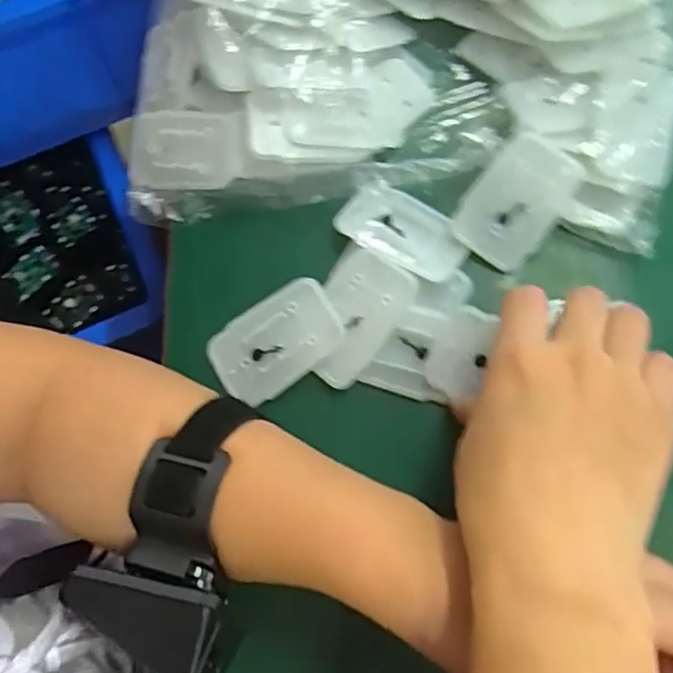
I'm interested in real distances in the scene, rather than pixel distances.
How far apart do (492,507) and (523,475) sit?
15 millimetres

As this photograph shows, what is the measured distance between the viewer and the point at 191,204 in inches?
13.93

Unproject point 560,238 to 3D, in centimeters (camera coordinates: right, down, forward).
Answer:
(11.9, -5.3, 32.5)

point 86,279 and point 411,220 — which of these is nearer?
point 411,220

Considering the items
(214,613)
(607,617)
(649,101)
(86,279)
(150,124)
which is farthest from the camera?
(86,279)

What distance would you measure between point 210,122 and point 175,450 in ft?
0.601

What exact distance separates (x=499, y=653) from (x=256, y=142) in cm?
25.9

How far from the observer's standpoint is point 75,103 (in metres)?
0.473

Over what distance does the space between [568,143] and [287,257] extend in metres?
0.165

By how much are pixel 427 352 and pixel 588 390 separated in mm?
105

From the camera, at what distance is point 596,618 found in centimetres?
18.4

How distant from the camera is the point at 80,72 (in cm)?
44.7

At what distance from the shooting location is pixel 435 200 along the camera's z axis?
346mm

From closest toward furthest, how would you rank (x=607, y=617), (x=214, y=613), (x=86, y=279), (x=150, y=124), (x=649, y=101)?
(x=607, y=617) < (x=214, y=613) < (x=649, y=101) < (x=150, y=124) < (x=86, y=279)

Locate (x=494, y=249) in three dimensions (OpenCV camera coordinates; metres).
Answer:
(0.085, -0.048, 0.329)

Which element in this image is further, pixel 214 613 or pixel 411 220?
pixel 411 220

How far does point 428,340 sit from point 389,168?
93 mm

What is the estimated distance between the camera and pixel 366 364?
319 mm

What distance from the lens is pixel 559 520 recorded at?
0.658ft

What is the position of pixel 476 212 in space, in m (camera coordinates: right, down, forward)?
(0.076, -0.067, 0.328)

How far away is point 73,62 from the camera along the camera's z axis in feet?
1.433

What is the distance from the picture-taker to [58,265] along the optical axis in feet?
1.661

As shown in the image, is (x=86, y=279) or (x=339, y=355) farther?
(x=86, y=279)
